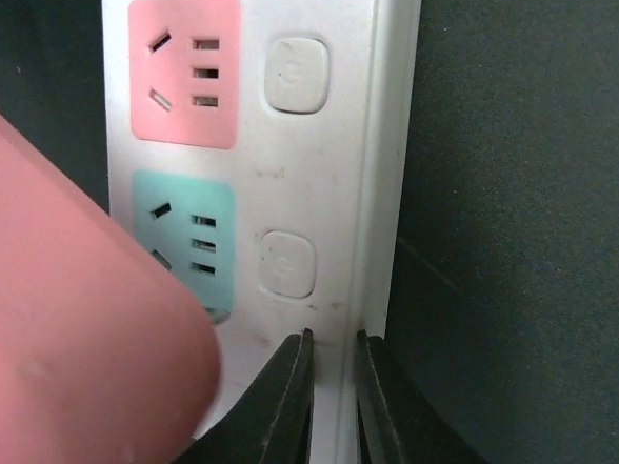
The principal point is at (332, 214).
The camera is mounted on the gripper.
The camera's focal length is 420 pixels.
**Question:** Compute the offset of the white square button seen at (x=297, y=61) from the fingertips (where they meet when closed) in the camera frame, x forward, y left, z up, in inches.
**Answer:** -0.5, 0.3, 2.5

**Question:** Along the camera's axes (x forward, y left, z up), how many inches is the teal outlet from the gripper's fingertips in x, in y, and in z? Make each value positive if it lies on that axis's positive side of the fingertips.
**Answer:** 0.2, 1.5, 1.3

